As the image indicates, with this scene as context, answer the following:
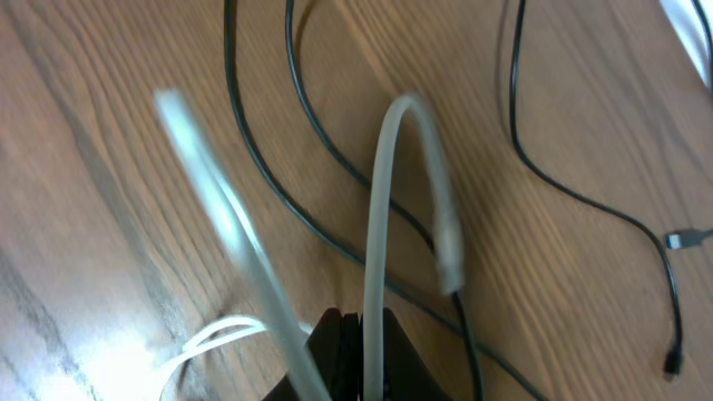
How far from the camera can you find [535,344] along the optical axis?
0.272 metres

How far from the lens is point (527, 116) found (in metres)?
0.305

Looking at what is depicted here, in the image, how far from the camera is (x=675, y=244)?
1.084 feet

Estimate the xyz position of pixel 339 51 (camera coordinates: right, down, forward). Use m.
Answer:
(-0.015, -0.108, 0.262)

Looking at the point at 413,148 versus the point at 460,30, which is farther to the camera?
the point at 460,30

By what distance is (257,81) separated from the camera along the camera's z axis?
0.790ft

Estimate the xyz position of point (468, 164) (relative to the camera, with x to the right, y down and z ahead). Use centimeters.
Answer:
(8.4, -2.8, 28.0)

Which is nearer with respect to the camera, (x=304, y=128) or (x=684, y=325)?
(x=304, y=128)

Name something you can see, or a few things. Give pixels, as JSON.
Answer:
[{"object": "white cable", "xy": [379, 201]}]

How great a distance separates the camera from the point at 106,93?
212 millimetres

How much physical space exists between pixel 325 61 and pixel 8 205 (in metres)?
0.203

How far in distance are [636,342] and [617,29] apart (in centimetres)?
29.8

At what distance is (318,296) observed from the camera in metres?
0.230

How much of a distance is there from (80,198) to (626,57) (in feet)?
1.547

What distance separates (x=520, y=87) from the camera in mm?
308

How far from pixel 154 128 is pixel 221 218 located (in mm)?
68

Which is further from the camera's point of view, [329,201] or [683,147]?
[683,147]

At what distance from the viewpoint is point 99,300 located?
19.5 cm
